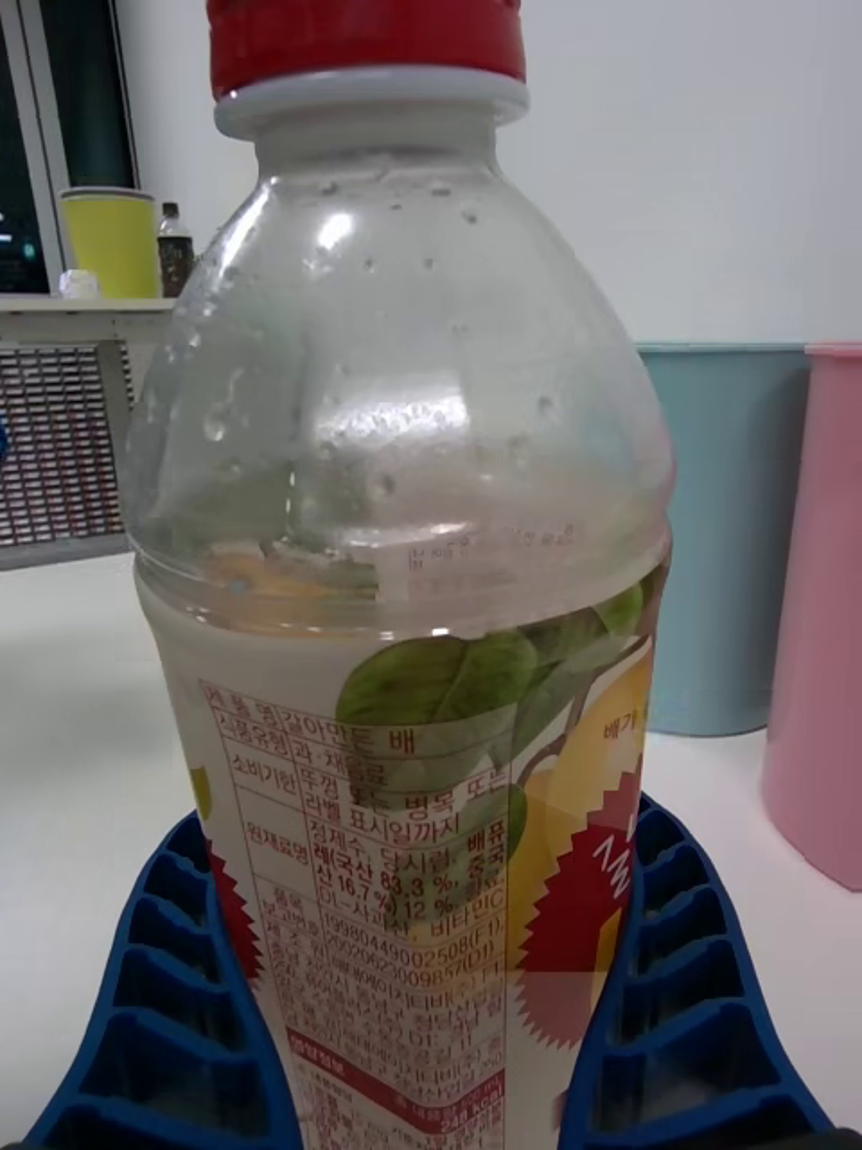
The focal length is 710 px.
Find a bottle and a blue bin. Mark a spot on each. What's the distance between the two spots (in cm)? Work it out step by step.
Bottle: at (175, 245), depth ~ 137.2 cm
Blue bin: at (737, 433), depth ~ 35.2 cm
Offset across the image ~ 86.9 cm
Depth offset = 137.2 - 35.2 = 102.0 cm
Total distance = sqrt(offset across the image**2 + depth offset**2) = sqrt(86.9**2 + 102.0**2) = 134.0 cm
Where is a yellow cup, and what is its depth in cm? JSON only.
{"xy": [117, 238], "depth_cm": 145.6}
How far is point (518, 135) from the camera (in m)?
0.728
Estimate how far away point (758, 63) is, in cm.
49.8
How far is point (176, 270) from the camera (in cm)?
138.9
